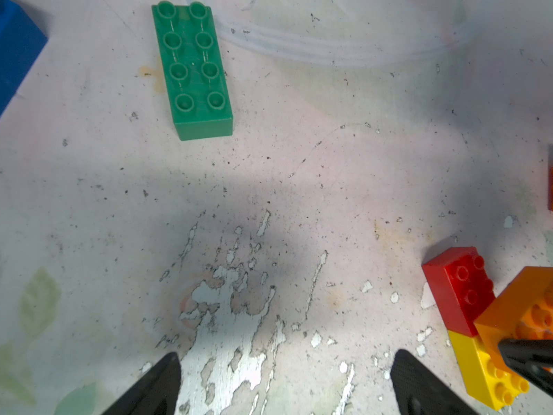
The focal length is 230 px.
right shift needed to reach the yellow brick seen at <493, 386>?
(A) No
(B) Yes
Answer: (B)
What side-to-side motion aligns the claw with the orange brick seen at <537, 310>?
(A) right by 14.1cm
(B) left by 14.1cm
Answer: (A)
how far forward must the claw go to be level with the yellow brick seen at <493, 386>
(A) 10.6cm
(B) 20.6cm
(C) 2.8cm
(D) 5.4cm
Answer: (C)
Say the depth of the orange brick seen at <537, 310>.
(A) 8.8cm
(B) 3.9cm
(C) 5.9cm
(D) 13.1cm
Answer: (D)
fingertips—the green brick seen at <194, 71> distance?
(A) 7.2cm
(B) 14.1cm
(C) 5.1cm
(D) 10.1cm
Answer: (B)
